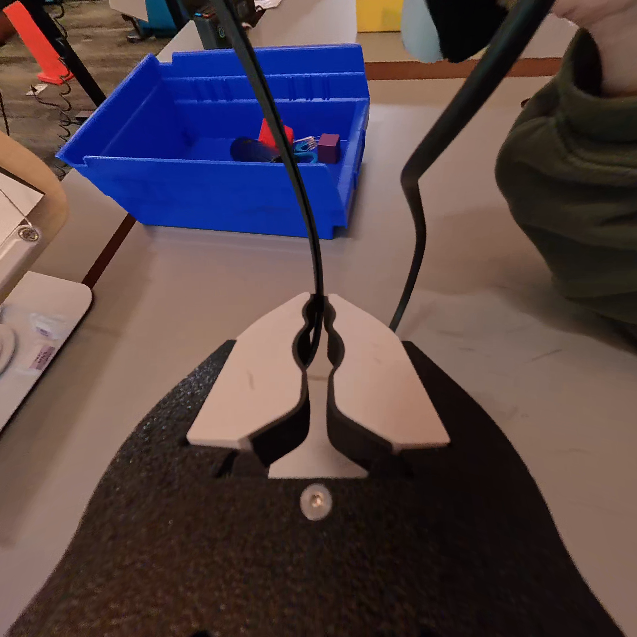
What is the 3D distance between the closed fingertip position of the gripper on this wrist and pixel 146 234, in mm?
325

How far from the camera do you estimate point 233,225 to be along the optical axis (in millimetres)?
324

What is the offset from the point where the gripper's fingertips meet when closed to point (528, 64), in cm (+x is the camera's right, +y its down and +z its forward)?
(32.8, -38.6, 27.4)

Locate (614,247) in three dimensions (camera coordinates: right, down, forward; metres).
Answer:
(0.160, -0.038, 0.144)

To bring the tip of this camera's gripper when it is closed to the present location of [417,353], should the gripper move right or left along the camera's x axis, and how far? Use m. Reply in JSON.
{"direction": "right", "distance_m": 0.034}

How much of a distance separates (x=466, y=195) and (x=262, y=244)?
0.832 feet

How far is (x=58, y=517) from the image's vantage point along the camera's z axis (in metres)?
0.220

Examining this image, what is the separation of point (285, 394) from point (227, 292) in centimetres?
25.0

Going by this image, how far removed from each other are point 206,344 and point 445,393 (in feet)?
0.819

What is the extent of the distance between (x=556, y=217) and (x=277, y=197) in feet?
0.706

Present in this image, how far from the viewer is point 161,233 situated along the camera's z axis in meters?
0.351

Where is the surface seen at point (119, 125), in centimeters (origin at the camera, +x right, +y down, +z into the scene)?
(-24.0, -23.3, 32.3)

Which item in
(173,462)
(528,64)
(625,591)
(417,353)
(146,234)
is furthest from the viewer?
(528,64)

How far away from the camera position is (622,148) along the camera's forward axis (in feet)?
0.359

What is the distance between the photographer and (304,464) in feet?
0.716

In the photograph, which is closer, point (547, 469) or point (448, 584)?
point (448, 584)

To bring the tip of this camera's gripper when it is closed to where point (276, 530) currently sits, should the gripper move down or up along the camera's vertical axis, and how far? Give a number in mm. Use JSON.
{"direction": "down", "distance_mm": 47}

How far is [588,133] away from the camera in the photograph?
114mm

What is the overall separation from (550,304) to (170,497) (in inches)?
12.77

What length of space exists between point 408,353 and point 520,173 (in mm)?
131

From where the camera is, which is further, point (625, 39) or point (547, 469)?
point (547, 469)

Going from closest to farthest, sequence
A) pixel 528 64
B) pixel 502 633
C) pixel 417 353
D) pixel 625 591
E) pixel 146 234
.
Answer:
pixel 502 633 < pixel 417 353 < pixel 625 591 < pixel 146 234 < pixel 528 64

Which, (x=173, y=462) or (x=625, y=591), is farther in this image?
(x=625, y=591)

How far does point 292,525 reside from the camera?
0.046m

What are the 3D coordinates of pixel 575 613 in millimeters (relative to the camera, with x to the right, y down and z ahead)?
(39, 44, 40)

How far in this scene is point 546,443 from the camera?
0.206 meters

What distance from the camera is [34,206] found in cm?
22.6
